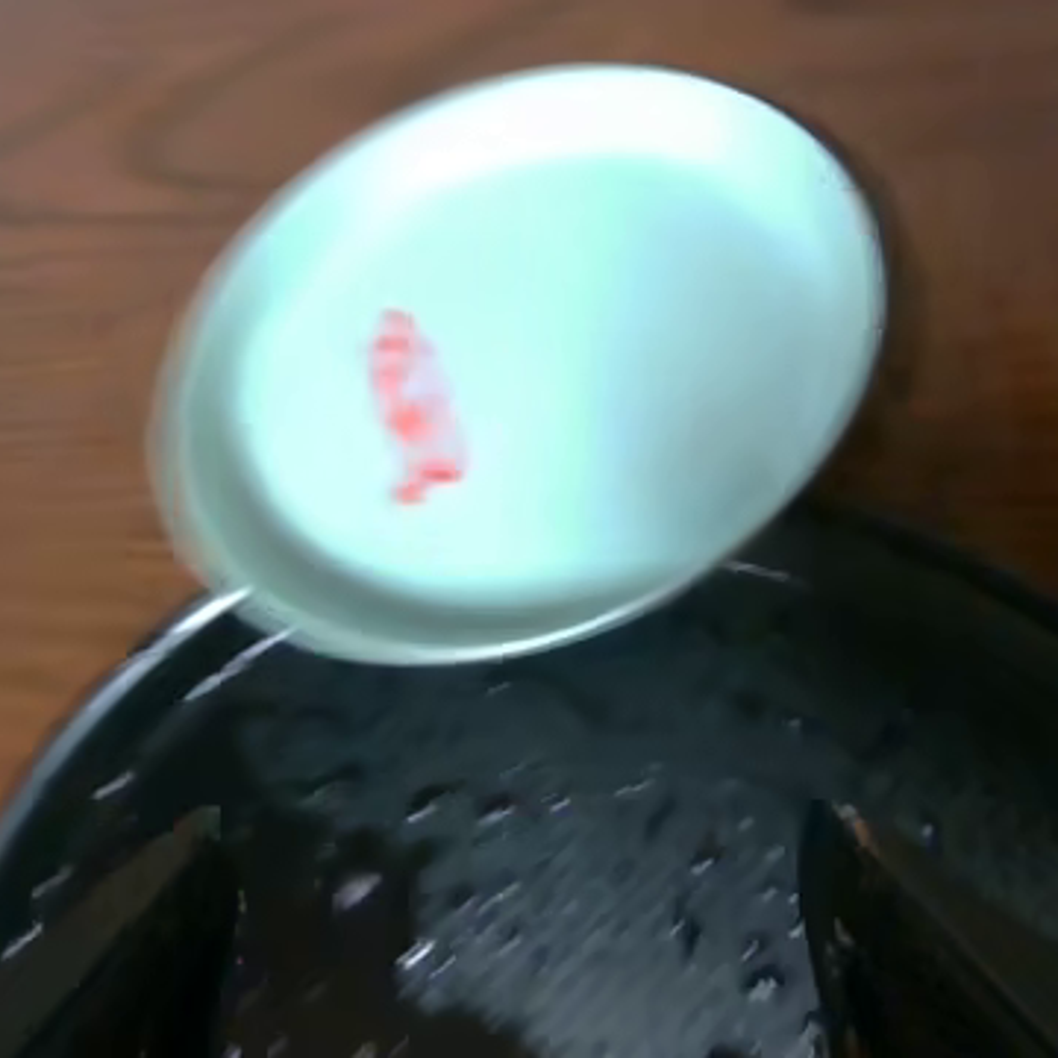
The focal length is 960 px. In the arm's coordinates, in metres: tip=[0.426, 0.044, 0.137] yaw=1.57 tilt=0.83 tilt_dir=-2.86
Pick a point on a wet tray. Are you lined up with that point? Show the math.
Wet tray: at (680, 853)
Where the gripper would land if lowered straight down: (677, 881)
Error right in the image ≈ 0.001 m
Error up in the image ≈ 0.006 m
Image right, in the arm's axes = (cos(yaw), sin(yaw)) = (cos(1.57), sin(1.57)) = (0.001, 1.000)
Image up, in the arm's axes = (-sin(yaw), cos(yaw)) = (-1.000, 0.001)
Move = error right × image right + error up × image up = 0.001 × (0.001, 1.000) + 0.006 × (-1.000, 0.001) = (-0.006, 0.001) m
New position = tip + move = (0.426, 0.044) + (-0.006, 0.001) = (0.420, 0.045) m
Distance to move = √((-0.006)² + 0.001²) = 0.006 m
Lined up (within 0.02 m)? 0.006 < 0.02, so yes
